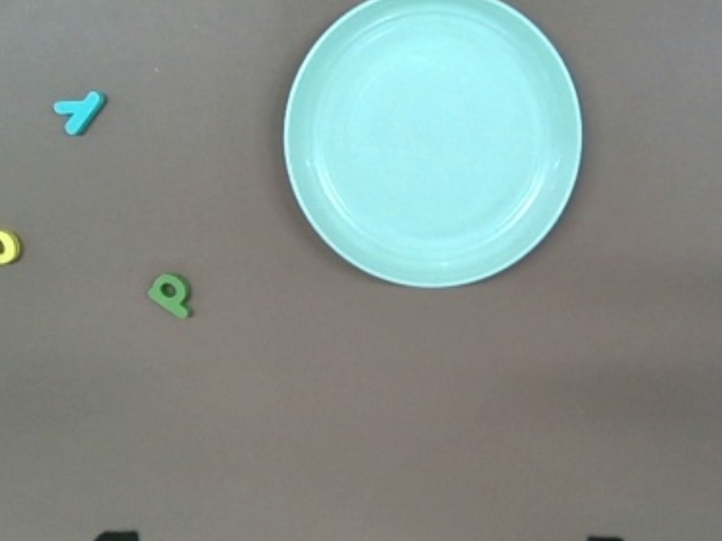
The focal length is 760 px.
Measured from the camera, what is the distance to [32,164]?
0.550m

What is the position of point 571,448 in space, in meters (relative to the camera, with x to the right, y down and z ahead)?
(0.162, 0.138, 0.569)

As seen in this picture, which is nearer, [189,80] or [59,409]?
[189,80]

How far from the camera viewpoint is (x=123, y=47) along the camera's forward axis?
1.729 feet

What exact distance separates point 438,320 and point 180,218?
201mm

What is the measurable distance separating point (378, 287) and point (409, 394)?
86 millimetres

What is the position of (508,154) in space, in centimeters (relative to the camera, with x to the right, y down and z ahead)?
(10.3, -8.0, 51.9)

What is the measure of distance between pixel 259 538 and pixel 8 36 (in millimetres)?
412

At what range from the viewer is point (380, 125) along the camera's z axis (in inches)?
20.52

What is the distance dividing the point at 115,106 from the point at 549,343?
1.158ft

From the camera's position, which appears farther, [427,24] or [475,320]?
[475,320]

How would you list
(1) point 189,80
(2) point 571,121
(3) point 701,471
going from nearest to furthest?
1. (2) point 571,121
2. (1) point 189,80
3. (3) point 701,471

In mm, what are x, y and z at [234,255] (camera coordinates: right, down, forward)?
(-90, -10, 555)

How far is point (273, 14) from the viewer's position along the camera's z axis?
1.691 feet

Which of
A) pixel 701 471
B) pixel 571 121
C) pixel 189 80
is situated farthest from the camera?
pixel 701 471

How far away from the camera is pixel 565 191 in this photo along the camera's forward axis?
50.5 centimetres

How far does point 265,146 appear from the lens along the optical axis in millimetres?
536

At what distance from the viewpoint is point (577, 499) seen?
0.578 m

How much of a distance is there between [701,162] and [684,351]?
0.460 ft

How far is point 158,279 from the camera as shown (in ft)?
1.837

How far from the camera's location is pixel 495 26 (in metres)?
0.492

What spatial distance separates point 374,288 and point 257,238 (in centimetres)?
9.2

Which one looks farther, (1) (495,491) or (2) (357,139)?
(1) (495,491)
